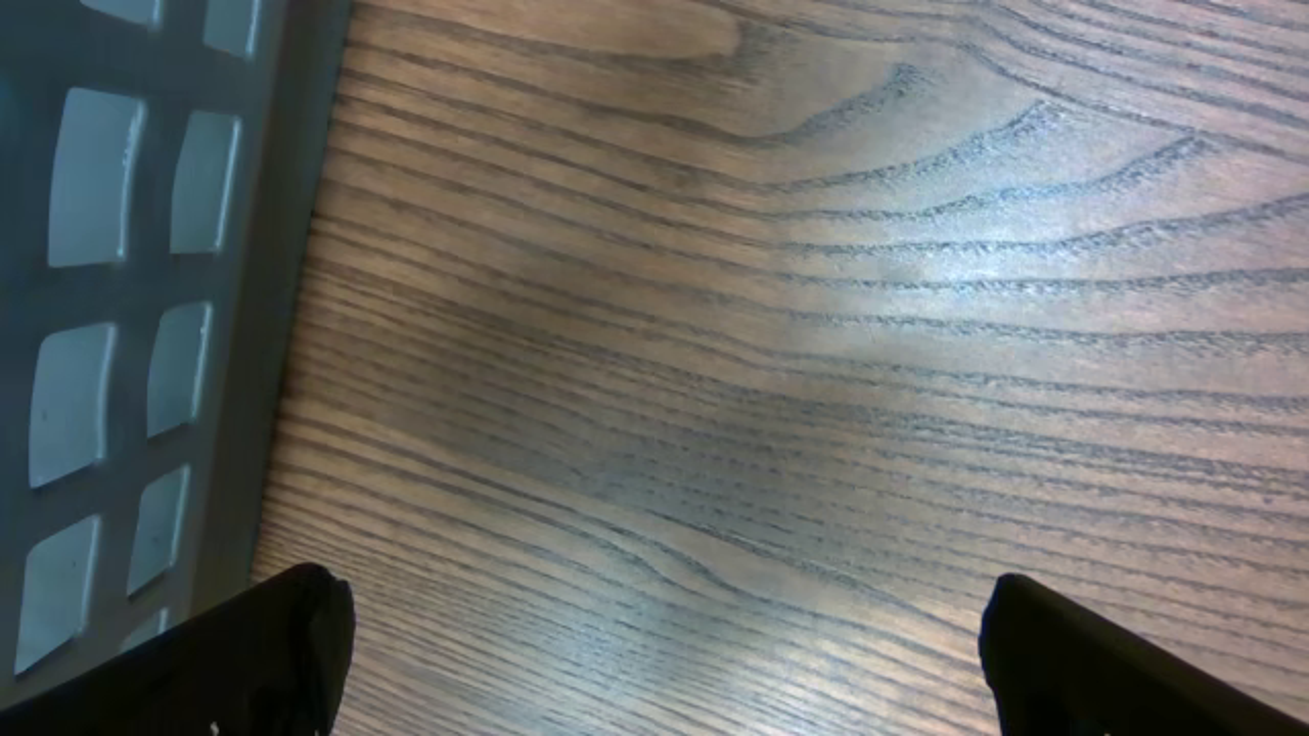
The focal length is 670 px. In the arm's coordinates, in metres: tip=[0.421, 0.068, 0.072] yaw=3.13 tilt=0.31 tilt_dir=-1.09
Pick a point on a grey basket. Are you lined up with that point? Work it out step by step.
Grey basket: at (166, 93)
Going straight down, the gripper lands at: (699, 448)
Gap right in the picture ≈ -0.080 m
Gap up in the picture ≈ 0.074 m
Picture right, in the arm's axes = (cos(yaw), sin(yaw)) = (cos(3.13), sin(3.13)) = (-1.000, 0.012)
Picture up, in the arm's axes = (-sin(yaw), cos(yaw)) = (-0.012, -1.000)
Move = gap right × picture right + gap up × picture up = -0.080 × (-1.000, 0.012) + 0.074 × (-0.012, -1.000) = (0.079, -0.075) m
Target = tip + move = (0.421, 0.068) + (0.079, -0.075) = (0.500, -0.007) m
Length of the move = √(0.079² + (-0.075)²) = 0.109 m
Lined up (within 0.02 m)? 0.109 ≥ 0.02, so no
